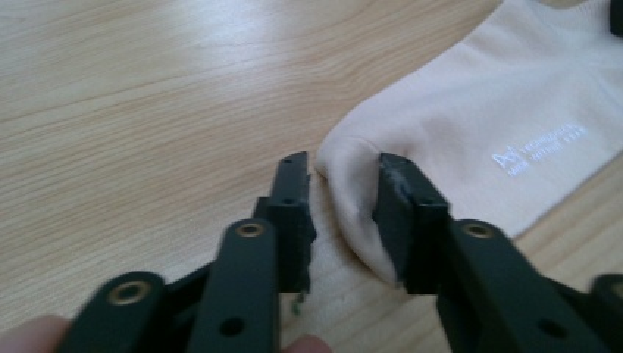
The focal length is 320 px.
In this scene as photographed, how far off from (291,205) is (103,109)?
4.00 inches

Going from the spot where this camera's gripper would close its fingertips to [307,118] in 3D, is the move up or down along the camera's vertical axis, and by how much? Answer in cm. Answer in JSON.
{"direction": "up", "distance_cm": 3.1}

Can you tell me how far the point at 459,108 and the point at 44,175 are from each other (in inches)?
5.88

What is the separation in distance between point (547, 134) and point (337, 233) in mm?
89

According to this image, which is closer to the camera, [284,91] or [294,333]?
[294,333]

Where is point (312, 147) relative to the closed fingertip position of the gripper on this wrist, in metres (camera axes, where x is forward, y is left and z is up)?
(0.010, 0.009, 0.019)

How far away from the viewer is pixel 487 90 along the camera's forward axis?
12.1cm

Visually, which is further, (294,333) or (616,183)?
(616,183)

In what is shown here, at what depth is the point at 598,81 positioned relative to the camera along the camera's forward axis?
0.458ft

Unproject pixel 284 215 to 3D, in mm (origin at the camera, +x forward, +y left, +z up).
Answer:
(74, 6, -9)

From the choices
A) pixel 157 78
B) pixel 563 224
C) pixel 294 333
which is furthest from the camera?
pixel 157 78

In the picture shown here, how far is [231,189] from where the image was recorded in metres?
0.114

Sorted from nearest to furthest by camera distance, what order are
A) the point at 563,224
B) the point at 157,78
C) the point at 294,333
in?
1. the point at 294,333
2. the point at 563,224
3. the point at 157,78

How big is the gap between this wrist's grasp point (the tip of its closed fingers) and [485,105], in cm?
6.3

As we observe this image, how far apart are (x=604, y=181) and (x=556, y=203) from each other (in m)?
0.025

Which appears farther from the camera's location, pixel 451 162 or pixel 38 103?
pixel 38 103

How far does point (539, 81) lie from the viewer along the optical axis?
5.12 inches

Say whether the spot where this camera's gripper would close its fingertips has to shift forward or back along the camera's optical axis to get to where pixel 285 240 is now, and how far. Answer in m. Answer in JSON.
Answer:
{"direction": "back", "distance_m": 0.038}

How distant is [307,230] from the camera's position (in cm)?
8.0

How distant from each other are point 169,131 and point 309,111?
0.056 m

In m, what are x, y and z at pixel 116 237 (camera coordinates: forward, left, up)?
(0.104, 0.064, -0.020)

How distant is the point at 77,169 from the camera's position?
0.115 meters

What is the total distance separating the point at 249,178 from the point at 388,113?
5.5cm

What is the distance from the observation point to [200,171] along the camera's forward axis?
11.7cm

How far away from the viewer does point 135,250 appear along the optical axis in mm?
102

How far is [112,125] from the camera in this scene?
124mm

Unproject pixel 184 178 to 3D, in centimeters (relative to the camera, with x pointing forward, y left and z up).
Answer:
(11.5, 4.6, -0.1)
